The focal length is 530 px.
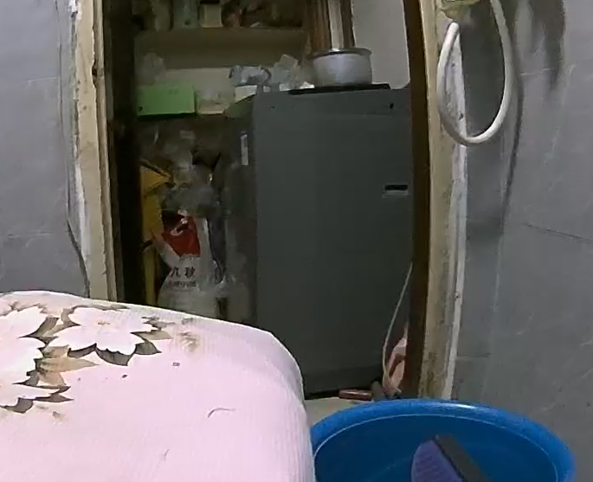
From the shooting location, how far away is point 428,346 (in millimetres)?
1143

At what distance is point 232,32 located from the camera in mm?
2165

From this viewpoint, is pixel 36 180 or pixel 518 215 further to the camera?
pixel 518 215

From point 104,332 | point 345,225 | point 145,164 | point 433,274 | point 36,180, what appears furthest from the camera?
point 145,164

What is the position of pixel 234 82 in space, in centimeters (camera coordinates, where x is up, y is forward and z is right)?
(70.3, 227.7, -25.4)

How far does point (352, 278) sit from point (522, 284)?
1.747 feet

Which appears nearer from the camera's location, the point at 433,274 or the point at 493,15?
the point at 493,15

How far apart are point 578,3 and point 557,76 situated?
14.5 cm

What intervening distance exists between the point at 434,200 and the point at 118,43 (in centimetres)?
117.9

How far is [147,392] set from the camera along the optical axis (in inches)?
16.65

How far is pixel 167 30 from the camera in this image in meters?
2.099

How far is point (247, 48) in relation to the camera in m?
2.233

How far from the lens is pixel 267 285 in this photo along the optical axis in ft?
4.568

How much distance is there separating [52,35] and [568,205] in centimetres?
98.2

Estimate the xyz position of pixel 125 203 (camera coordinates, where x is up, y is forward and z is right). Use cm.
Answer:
(13.0, 171.2, -56.8)

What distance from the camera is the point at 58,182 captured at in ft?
2.992

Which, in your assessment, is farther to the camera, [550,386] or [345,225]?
[345,225]

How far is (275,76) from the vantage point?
7.482 ft

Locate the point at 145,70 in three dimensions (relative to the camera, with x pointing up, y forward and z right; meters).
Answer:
(0.735, 2.113, -0.612)

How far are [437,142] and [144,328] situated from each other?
77.2cm

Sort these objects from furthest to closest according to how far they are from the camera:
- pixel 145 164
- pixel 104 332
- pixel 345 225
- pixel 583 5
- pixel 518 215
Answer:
1. pixel 145 164
2. pixel 345 225
3. pixel 518 215
4. pixel 583 5
5. pixel 104 332

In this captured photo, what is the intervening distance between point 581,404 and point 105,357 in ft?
2.576

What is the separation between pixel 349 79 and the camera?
59.94 inches
